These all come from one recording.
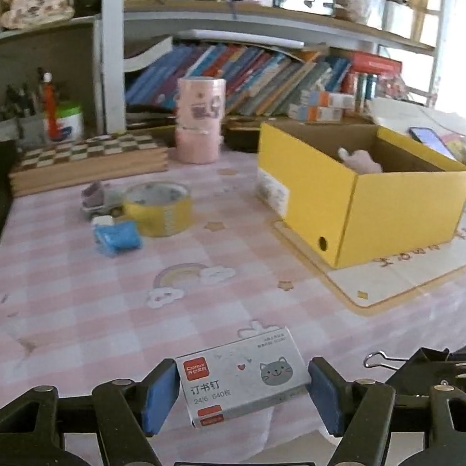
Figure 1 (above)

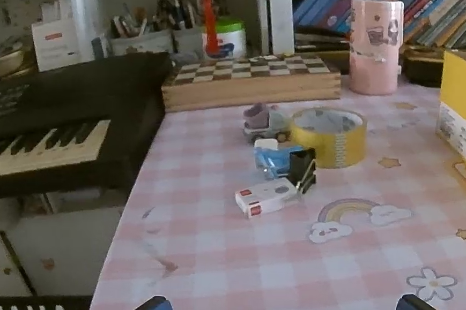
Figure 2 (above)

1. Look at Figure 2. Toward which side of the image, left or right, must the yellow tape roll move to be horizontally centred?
left
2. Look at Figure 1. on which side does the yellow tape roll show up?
left
